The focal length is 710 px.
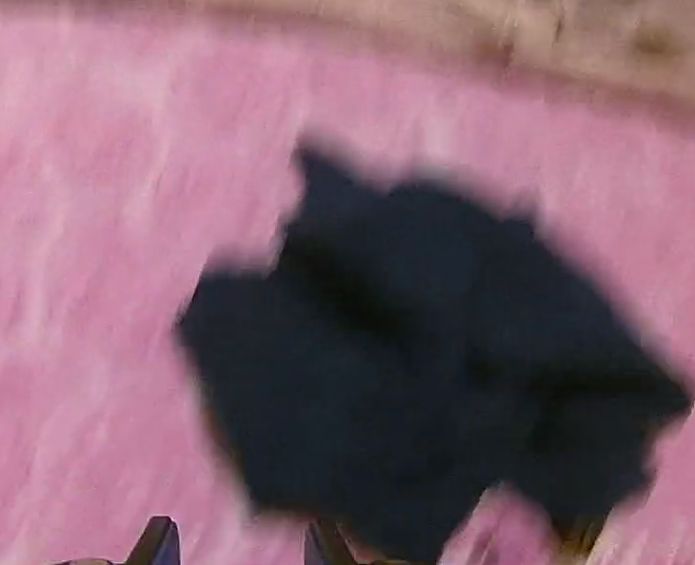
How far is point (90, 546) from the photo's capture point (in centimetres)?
39.0

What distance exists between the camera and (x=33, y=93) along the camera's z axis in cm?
55.7

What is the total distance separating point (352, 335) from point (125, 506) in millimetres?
191

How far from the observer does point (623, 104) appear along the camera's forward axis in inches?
35.56

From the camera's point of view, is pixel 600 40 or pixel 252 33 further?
pixel 600 40

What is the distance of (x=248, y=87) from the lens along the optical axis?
25.57 inches

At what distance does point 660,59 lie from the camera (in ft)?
2.844

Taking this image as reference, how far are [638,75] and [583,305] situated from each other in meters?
0.538

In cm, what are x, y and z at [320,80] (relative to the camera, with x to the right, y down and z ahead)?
(-2.3, -20.2, 68.9)

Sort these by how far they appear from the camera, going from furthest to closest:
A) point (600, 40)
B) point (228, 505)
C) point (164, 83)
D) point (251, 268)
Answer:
point (600, 40)
point (164, 83)
point (251, 268)
point (228, 505)

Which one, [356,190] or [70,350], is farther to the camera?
[356,190]

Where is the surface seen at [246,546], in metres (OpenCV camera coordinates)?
(-0.063, 0.168, 0.427)

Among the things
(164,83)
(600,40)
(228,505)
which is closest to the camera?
(228,505)

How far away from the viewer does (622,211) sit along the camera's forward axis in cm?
76.8

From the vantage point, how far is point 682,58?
2.876ft

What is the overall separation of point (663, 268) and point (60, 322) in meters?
0.627

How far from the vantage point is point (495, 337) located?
46.4 cm

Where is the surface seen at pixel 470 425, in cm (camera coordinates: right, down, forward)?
(9.0, 10.1, 49.8)

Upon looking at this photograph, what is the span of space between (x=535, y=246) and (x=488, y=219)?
3.9 cm

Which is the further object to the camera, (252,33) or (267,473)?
(252,33)

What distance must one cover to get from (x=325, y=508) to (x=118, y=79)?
41.2 cm

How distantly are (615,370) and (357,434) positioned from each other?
7.85 inches

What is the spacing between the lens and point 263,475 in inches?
17.83
